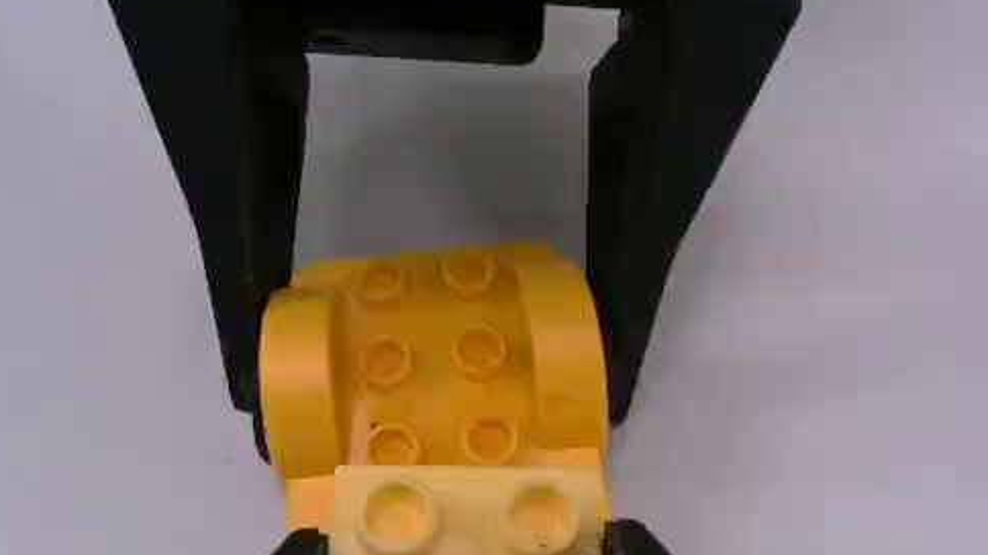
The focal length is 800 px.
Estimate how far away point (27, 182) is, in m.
0.194
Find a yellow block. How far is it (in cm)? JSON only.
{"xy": [458, 356], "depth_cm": 12.6}
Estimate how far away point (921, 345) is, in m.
0.163
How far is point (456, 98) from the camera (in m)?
0.205
